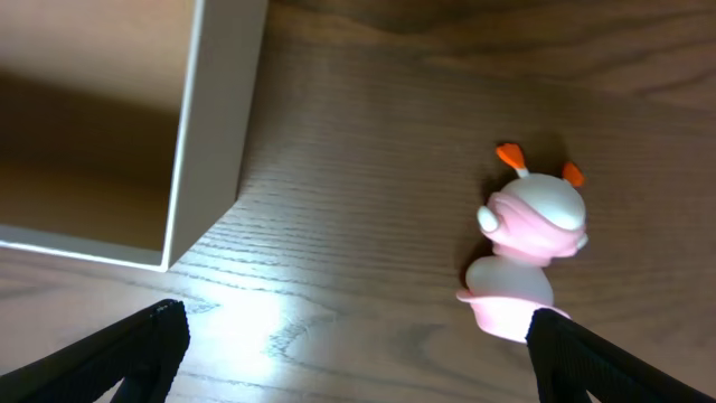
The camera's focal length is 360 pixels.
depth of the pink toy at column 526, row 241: 21 centimeters
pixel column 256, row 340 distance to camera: 26 centimeters
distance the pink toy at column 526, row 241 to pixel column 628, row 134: 11 centimeters
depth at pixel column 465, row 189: 25 centimeters
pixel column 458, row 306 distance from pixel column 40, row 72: 31 centimeters
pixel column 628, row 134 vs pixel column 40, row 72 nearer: Pixel column 40, row 72
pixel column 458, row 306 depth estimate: 27 centimeters
